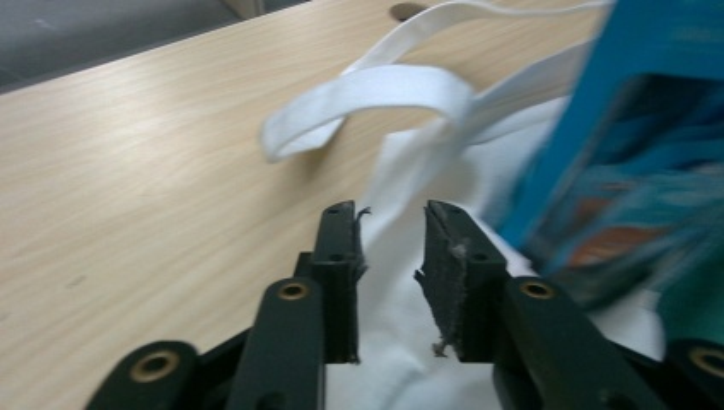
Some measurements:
depth from camera for pixel (530, 296)
Answer: About 2.7in.
Is pixel (209, 306) more in the foreground than pixel (29, 188)? (yes/no)
Answer: Yes.
Estimate, in the real 3D scene, the distance from pixel (400, 352) to pixel (209, 306).
Answer: About 4.1in.
the depth at pixel (400, 224)?
Answer: About 8.5in.
Tell me the distance from the viewpoint to pixel (492, 263).
Answer: About 2.9in.
So how far away from us is pixel (26, 284) in this picture?
Answer: About 8.0in.
Need depth of pixel (400, 352) from the camera.
Answer: About 7.1in.
